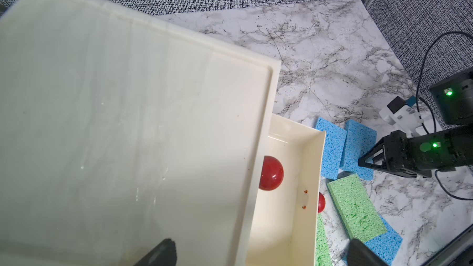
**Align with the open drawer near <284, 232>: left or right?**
right

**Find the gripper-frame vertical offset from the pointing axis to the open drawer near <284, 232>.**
166 mm down

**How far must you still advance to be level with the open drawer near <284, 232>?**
142 mm

